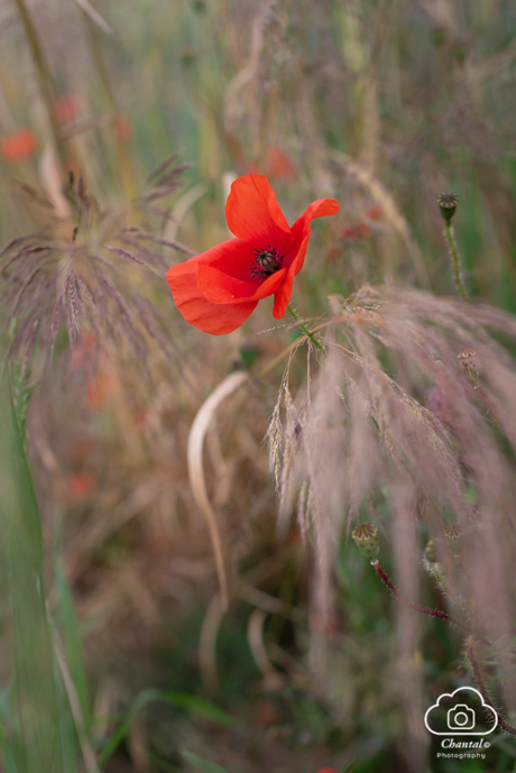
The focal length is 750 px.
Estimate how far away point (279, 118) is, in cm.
47.5
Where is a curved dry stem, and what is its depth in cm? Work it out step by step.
Position in the image: (199, 468)
Edges: (223, 607), (230, 374)
Span in pixels = √((230 - 223)² + (607 - 374)²) = 233 px
Actual span ≈ 11.4 cm
Distance = focal length × actual span / span in pixels = 750 × 11.4 / 233 = 36.7 cm
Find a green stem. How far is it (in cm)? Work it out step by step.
Position in the image: (455, 261)
Edges: (447, 222), (464, 302)
Span in pixels = √((464 - 447)² + (302 - 222)²) = 82 px
Actual span ≈ 3.3 cm
Distance = focal length × actual span / span in pixels = 750 × 3.3 / 82 = 30.2 cm
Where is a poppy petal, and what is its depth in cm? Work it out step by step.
Position in the image: (202, 304)
Edges: (167, 273), (236, 328)
Span in pixels = √((236 - 167)² + (328 - 273)²) = 88 px
Actual span ≈ 3.4 cm
Distance = focal length × actual span / span in pixels = 750 × 3.4 / 88 = 29.0 cm
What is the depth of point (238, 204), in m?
0.29
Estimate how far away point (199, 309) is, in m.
0.29
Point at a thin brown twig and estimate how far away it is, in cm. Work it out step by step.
Position in the image: (423, 608)
Edges: (371, 564), (489, 645)
Span in pixels = √((489 - 371)² + (645 - 564)²) = 143 px
Actual span ≈ 5.3 cm
Distance = focal length × actual span / span in pixels = 750 × 5.3 / 143 = 27.8 cm
